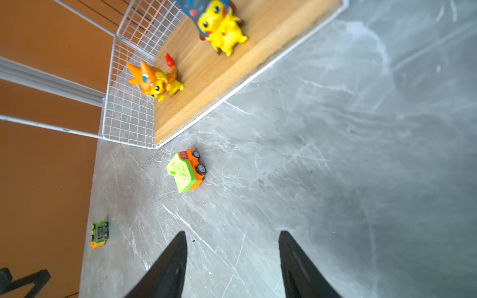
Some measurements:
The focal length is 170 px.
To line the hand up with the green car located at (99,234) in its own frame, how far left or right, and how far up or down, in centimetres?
The gripper should go 29.6 centimetres to the left and 25.3 centimetres down.
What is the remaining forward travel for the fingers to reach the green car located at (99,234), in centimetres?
19.3 centimetres from the fingertips.
